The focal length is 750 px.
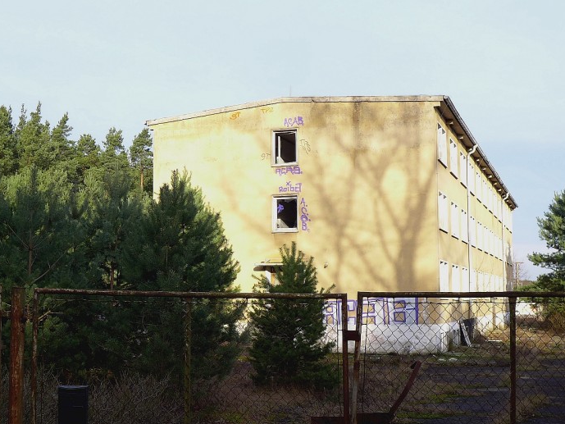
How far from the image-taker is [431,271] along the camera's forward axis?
25.4 meters

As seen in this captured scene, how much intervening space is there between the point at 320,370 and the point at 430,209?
41.3 ft

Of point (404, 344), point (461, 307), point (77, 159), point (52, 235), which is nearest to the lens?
point (52, 235)

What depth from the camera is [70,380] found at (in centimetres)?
1110

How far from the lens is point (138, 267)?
40.0 feet

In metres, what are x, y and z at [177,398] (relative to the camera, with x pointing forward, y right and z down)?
(11.05, -1.57, 2.78)

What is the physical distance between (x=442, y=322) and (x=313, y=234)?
5306mm

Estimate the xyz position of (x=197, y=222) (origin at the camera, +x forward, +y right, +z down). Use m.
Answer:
(12.66, -1.45, 0.18)

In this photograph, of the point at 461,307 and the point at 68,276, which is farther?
the point at 461,307

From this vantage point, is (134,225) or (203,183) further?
(203,183)

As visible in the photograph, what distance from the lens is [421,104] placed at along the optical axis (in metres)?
25.9

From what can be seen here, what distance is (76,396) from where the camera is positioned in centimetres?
664

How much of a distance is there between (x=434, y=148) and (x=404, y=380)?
11197mm

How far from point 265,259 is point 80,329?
15.4m

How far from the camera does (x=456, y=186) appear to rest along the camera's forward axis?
101ft

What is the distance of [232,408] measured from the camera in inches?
476

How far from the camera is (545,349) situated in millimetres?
24974

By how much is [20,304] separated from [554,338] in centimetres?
2690

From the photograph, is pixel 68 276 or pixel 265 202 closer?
pixel 68 276

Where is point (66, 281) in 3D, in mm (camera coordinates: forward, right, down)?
(11283, -3315, 1066)

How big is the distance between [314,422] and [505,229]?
52108 millimetres

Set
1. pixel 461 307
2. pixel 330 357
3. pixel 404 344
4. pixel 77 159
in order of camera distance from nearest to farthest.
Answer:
pixel 330 357 → pixel 404 344 → pixel 461 307 → pixel 77 159

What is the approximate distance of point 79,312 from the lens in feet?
38.5
